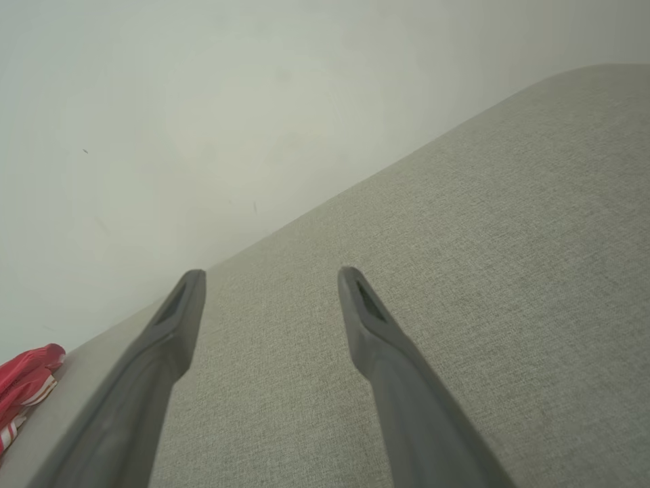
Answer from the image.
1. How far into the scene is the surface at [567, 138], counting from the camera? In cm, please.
Estimated at 30.7 centimeters.
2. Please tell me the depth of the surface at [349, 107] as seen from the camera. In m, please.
Its depth is about 0.572 meters.
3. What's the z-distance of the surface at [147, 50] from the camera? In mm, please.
Maybe 501 millimeters.
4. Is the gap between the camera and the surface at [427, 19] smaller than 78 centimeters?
Yep
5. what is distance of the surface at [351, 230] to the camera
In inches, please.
The depth is 14.0 inches.
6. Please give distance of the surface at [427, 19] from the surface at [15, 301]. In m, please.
Roughly 0.985 meters.
